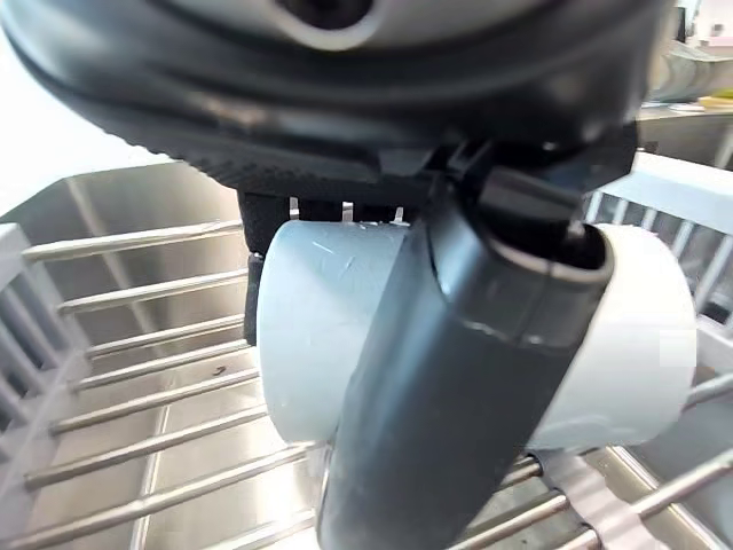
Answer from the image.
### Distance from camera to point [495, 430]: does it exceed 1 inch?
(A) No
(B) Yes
(B) Yes

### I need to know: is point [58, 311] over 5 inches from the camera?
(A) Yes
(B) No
(A) Yes

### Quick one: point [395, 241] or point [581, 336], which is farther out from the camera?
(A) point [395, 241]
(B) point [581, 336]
(A) point [395, 241]

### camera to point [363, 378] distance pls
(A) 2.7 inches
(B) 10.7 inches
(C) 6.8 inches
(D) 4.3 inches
(A) 2.7 inches

